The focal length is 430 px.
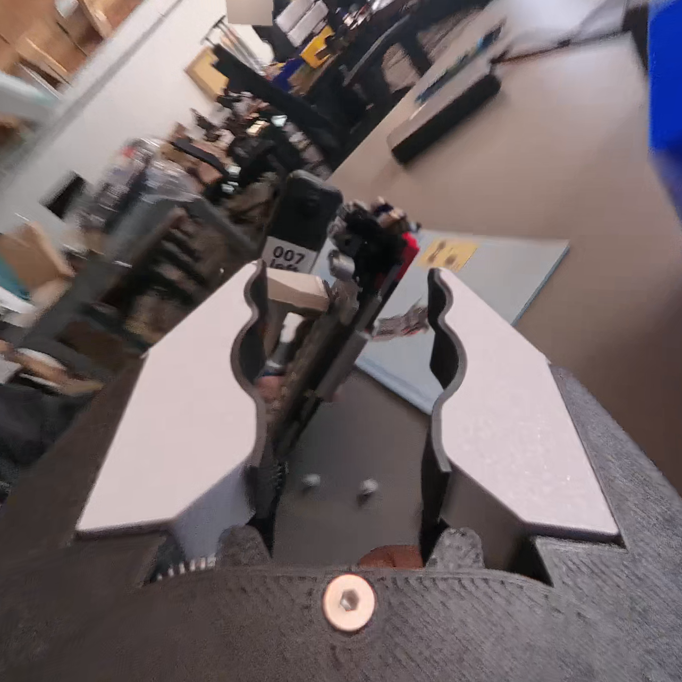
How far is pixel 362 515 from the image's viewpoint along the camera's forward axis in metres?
0.238

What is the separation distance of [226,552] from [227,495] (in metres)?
0.010

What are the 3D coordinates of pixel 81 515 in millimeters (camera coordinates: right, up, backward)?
(-38, -25, -66)

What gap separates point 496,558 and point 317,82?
185.8cm

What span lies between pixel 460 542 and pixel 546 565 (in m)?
0.012

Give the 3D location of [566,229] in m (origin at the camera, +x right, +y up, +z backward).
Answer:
(0.138, 0.070, -0.254)

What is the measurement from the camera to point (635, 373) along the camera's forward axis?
0.182 metres

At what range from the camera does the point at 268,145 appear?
3388 mm

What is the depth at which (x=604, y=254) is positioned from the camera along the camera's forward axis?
0.741 ft

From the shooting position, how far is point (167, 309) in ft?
13.087

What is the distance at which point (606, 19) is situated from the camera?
1.174 feet

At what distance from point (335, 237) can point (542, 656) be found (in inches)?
5.35

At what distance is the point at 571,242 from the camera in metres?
0.246

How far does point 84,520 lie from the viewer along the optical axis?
0.065 metres

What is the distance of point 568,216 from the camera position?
0.258m

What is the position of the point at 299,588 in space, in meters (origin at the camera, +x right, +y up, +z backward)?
(-0.005, -0.029, -0.054)

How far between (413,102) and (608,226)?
1.445 ft
